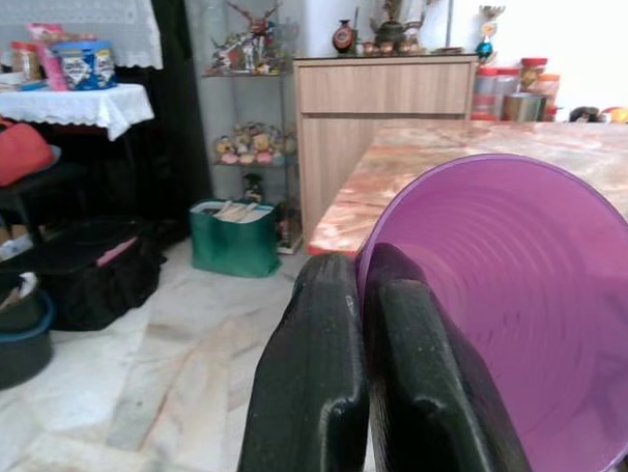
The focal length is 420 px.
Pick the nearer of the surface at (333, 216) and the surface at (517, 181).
The surface at (517, 181).
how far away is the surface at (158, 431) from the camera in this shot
Approximately 44.0 inches.
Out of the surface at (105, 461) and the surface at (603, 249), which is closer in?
The surface at (603, 249).
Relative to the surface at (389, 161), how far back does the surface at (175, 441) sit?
Approximately 11.5 inches.
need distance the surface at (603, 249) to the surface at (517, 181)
Approximately 1.1 inches.
